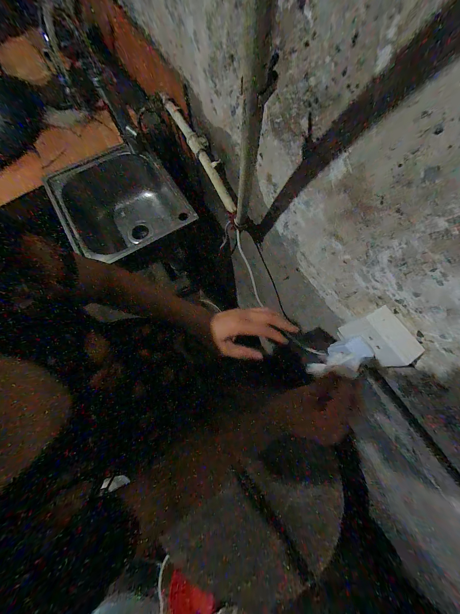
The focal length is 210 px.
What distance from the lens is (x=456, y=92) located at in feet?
0.541

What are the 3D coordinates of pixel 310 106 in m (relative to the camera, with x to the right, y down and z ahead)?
(0.105, -0.261, 0.270)

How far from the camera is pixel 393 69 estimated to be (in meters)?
0.189

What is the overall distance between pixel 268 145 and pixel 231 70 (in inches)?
5.64

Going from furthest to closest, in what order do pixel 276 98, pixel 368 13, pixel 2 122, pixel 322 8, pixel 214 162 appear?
pixel 2 122
pixel 214 162
pixel 276 98
pixel 322 8
pixel 368 13

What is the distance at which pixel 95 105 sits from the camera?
23.92 inches

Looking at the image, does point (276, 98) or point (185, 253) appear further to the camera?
point (185, 253)

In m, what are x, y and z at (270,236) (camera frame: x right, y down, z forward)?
(0.102, -0.176, 0.521)

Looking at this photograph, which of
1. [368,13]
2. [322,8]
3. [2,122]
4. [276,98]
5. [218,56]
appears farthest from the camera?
[2,122]

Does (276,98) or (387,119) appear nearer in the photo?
(387,119)

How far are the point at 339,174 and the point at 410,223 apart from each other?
0.111 meters

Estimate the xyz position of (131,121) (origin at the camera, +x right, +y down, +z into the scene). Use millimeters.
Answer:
(-301, -566, 631)

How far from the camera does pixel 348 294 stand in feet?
1.255

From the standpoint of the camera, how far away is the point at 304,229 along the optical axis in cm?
40.8

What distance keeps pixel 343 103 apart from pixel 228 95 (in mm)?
263

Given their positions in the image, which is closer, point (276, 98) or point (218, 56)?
point (276, 98)

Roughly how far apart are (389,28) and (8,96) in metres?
0.936

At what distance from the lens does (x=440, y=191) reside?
0.201 meters

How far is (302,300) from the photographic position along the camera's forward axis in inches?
21.38

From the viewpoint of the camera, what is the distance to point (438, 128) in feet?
0.599

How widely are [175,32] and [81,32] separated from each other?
215 mm

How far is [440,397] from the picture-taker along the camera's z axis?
0.330m

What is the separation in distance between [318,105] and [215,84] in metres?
0.284
